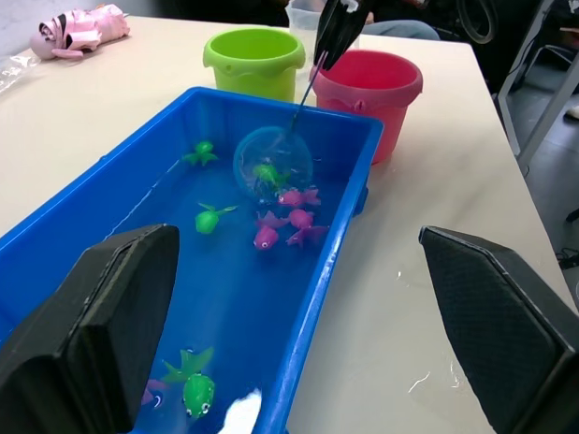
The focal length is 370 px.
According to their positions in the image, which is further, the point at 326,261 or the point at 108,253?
the point at 326,261

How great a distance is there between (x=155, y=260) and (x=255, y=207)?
25.7 centimetres

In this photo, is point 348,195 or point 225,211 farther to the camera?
point 225,211

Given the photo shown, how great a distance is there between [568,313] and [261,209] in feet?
0.925

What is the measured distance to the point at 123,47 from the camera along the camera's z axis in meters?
0.675

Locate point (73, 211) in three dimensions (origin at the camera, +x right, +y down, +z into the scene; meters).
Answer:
(-0.154, -0.004, 0.259)

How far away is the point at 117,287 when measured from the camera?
6.3cm

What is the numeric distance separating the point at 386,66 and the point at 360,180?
0.683 ft

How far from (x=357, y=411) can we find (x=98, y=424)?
0.617 ft

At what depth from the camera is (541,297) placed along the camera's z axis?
6.4 cm

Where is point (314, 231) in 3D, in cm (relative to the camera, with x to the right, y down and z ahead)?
(2.0, 1.2, 30.2)

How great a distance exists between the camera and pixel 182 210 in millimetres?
338

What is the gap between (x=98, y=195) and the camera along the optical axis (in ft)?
0.914

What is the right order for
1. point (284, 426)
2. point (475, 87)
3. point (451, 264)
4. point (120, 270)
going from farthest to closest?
point (475, 87)
point (284, 426)
point (451, 264)
point (120, 270)

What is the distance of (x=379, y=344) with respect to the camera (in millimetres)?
248

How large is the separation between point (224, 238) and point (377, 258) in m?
0.128

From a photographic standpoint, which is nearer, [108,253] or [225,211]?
[108,253]

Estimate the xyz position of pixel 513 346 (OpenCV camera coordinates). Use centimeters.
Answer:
(4.0, 2.3, 6.5)

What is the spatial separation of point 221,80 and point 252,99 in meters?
0.085

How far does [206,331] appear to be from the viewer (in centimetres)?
24.1

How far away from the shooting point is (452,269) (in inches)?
3.39

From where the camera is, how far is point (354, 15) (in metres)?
0.328

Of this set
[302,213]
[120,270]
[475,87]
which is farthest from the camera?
[475,87]
